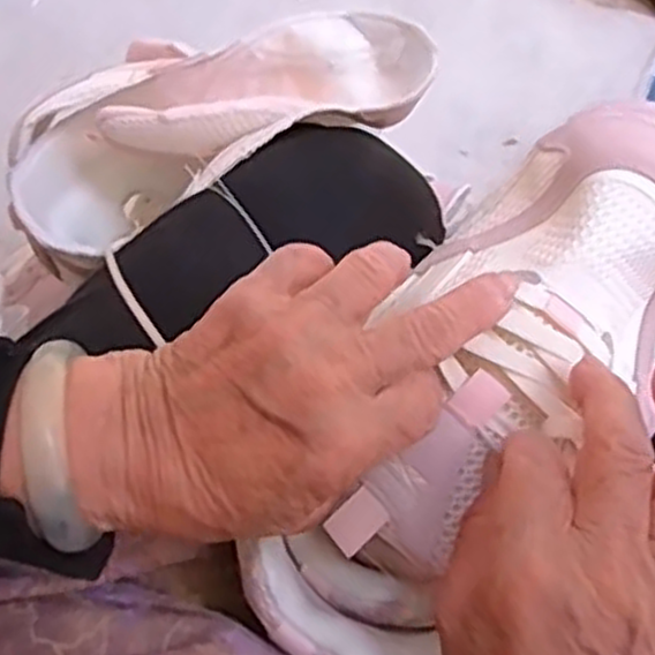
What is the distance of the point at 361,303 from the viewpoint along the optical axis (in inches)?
11.49

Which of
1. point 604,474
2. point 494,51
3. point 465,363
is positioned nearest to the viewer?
point 604,474

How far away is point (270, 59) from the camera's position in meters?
0.48

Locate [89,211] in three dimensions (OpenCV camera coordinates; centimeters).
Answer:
(-14.4, -7.1, 53.1)

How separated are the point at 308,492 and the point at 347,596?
0.332 ft

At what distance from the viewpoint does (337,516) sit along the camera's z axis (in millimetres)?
337

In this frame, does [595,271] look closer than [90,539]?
No

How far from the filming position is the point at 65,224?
0.52 m

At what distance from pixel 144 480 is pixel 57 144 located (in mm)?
297

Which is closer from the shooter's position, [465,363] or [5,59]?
[465,363]

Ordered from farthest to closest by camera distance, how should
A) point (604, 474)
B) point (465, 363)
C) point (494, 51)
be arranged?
point (494, 51) → point (465, 363) → point (604, 474)

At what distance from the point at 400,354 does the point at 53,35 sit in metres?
0.73

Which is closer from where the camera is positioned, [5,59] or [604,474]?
[604,474]

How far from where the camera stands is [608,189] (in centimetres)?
32.9

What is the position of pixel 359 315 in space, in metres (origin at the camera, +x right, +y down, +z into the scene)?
(0.010, -0.004, 0.293)

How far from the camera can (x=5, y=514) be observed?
0.27 metres

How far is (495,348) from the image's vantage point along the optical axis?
319mm

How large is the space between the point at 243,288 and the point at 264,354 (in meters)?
0.03

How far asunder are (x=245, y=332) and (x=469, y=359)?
0.09m

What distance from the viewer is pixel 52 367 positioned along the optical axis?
0.903 feet

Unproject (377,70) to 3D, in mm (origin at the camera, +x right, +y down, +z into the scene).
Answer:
(26, -134, 453)

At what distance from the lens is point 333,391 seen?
0.27m

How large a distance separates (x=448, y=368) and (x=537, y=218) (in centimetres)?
7.7
